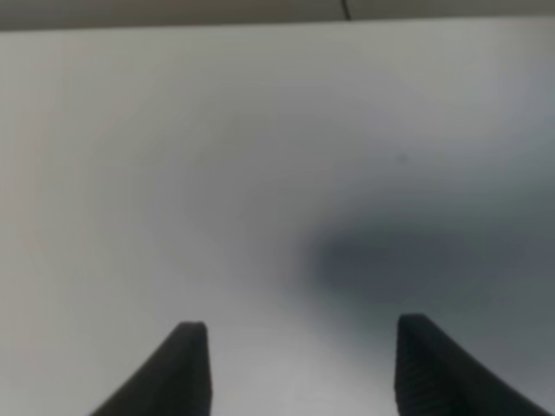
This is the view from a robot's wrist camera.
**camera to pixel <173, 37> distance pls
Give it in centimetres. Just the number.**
19.8

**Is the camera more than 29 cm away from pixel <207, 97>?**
no

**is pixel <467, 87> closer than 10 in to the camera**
yes

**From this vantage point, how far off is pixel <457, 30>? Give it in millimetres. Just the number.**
175

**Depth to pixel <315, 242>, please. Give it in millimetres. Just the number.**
180

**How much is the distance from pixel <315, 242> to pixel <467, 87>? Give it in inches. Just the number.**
2.8

